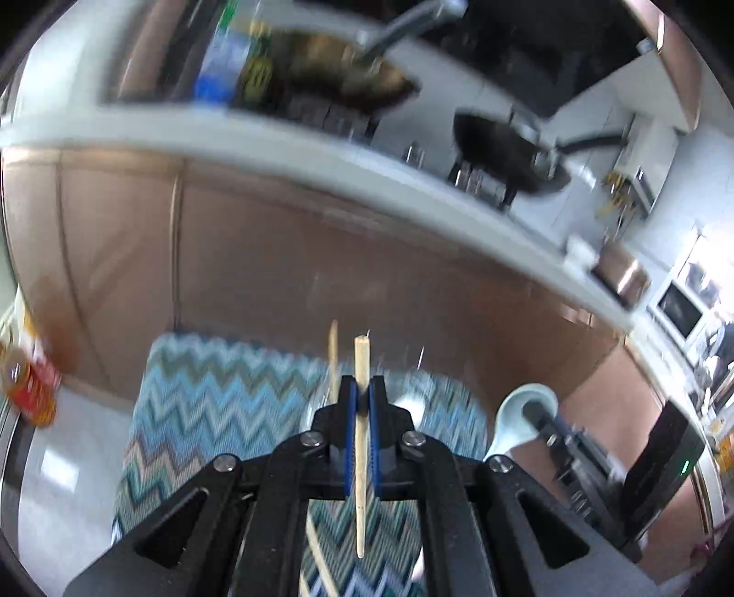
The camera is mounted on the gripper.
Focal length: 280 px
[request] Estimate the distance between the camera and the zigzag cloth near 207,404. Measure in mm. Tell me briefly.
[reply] The camera is 344 mm from the zigzag cloth near 207,404.
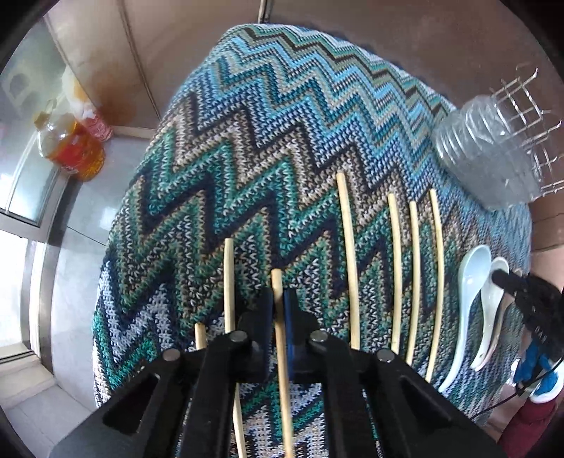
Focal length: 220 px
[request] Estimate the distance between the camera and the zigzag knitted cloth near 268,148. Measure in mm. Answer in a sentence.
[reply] The camera is 138 mm from the zigzag knitted cloth near 268,148.
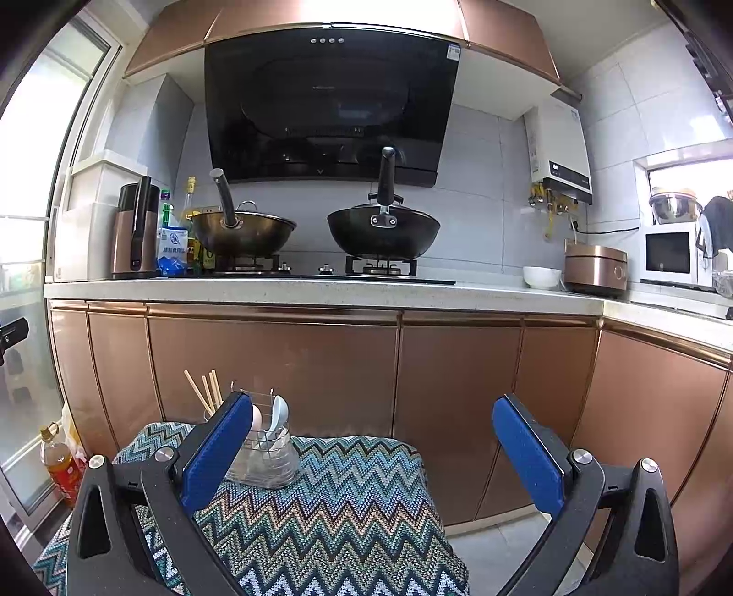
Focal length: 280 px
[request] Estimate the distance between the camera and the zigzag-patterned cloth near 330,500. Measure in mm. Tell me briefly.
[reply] The camera is 385 mm from the zigzag-patterned cloth near 330,500.
